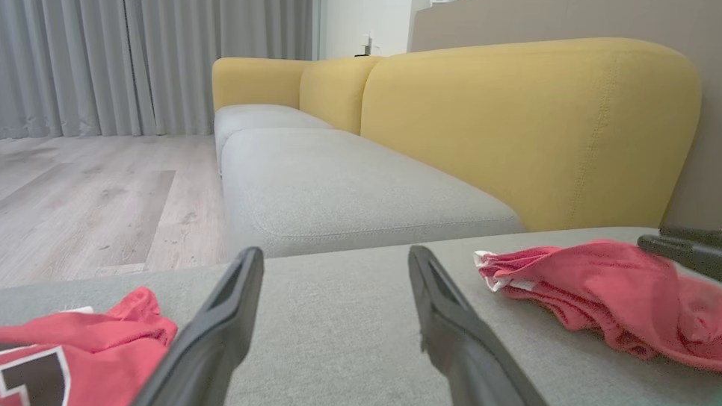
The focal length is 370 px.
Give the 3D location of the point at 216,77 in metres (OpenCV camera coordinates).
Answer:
(-1.029, -0.895, 2.587)

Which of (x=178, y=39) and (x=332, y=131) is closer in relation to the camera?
(x=332, y=131)

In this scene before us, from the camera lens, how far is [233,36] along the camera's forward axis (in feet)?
10.64

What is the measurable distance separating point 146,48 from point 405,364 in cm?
360.0

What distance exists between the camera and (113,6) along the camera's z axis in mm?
2831

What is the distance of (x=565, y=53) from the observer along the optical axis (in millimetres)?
779

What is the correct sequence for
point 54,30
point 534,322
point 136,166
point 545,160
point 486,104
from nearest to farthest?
point 534,322
point 545,160
point 486,104
point 136,166
point 54,30

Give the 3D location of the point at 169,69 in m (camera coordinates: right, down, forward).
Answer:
(-1.664, -1.168, 3.121)

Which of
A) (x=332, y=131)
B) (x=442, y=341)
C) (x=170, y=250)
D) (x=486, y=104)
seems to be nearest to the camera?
(x=442, y=341)

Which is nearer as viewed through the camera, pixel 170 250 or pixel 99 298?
pixel 99 298

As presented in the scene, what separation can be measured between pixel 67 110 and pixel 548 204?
11.946 feet

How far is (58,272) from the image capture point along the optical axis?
1.00m

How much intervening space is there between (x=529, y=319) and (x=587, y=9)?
1033 mm

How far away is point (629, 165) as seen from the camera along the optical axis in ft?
2.39

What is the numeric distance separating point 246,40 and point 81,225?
2.50 meters

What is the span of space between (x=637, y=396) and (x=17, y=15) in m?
3.98

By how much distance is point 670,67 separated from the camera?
712 millimetres

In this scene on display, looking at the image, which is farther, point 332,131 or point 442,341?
point 332,131

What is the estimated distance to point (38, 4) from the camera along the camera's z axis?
2637 millimetres

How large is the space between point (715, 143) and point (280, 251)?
2.908 feet

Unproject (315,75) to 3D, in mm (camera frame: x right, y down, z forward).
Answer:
(-286, -780, 2289)

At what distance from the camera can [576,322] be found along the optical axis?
296 millimetres

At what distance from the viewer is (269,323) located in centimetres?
29.3
